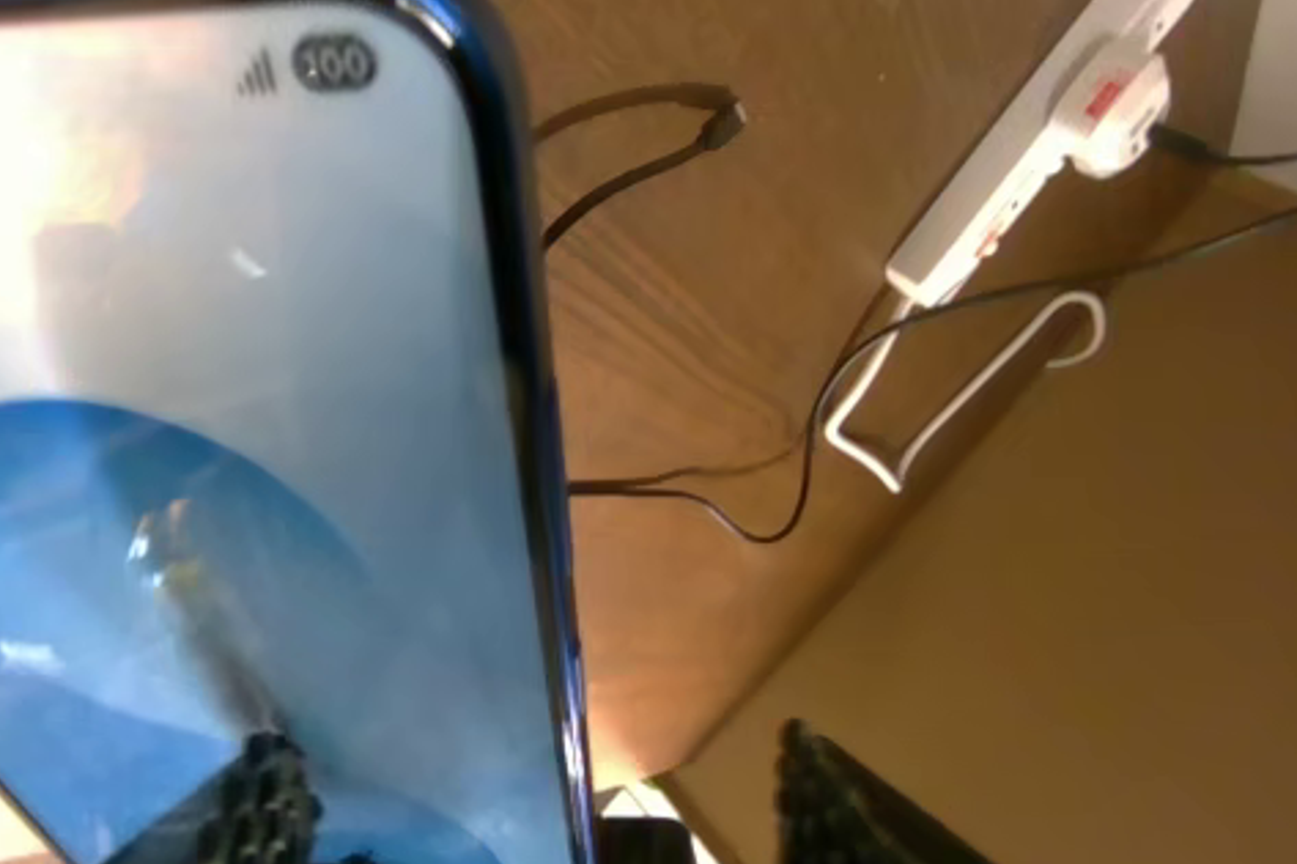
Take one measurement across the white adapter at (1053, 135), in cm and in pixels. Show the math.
True size ≈ 6.1 cm
Edges: (1012, 104), (1103, 174)
Size in pixels = √((1103 − 1012)² + (174 − 104)²) = 115 px
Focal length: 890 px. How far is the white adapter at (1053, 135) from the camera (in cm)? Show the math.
Depth = focal length × true size ÷ size in pixels = 890 × 6.1 ÷ 115 = 47.2 cm
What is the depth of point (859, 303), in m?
0.51
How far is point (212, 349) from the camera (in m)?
0.06
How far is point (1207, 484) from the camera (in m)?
0.79
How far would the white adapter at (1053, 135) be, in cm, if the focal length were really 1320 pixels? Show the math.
Depth = focal length × true size ÷ size in pixels = 1320 × 6.1 ÷ 115 = 70.0 cm
